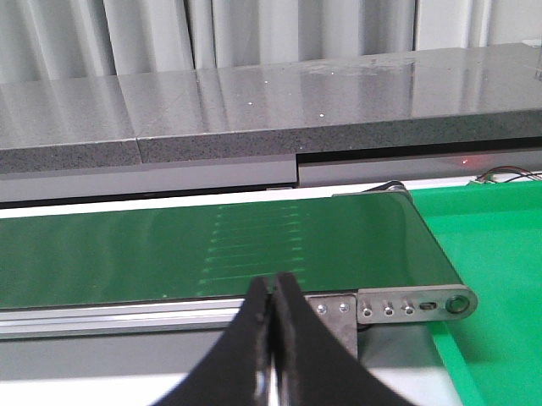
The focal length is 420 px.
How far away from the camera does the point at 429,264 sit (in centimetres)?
31.5

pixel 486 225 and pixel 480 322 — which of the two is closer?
pixel 480 322

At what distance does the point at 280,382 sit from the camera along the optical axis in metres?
0.09

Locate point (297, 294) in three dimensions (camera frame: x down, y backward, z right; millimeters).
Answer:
(24, -100, 7)

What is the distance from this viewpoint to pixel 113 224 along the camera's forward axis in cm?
41.3

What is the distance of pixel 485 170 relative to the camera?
1.993 feet

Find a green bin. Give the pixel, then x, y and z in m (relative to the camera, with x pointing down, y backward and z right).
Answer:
(491, 278), at (0.081, -0.397, 0.211)

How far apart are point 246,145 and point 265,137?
29 millimetres

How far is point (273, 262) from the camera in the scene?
0.34m

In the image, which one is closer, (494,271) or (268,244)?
(268,244)

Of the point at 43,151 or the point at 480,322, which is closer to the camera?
the point at 480,322

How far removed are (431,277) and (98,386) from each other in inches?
10.52

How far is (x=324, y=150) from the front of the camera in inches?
23.04

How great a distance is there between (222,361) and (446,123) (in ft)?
1.85

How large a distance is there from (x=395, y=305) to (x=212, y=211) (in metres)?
0.20

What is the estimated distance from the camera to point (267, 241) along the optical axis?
0.36 meters

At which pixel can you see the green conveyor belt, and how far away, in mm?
[212,245], 365 mm

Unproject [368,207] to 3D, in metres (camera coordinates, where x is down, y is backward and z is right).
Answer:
(0.014, -0.403, 0.097)

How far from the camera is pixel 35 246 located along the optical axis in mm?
389
